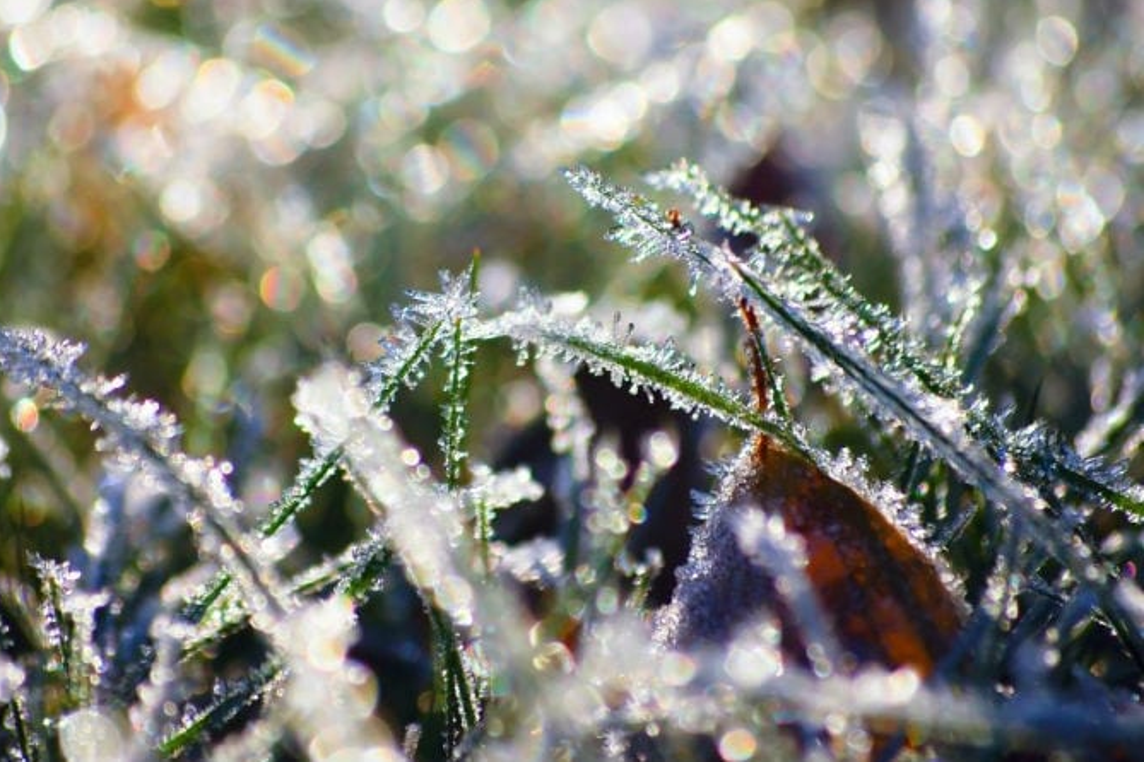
Prompt: What's the depth of the blade of grass with frost fringe at [454, 470] in this frame?
Response: Estimated at 17.8 centimetres.

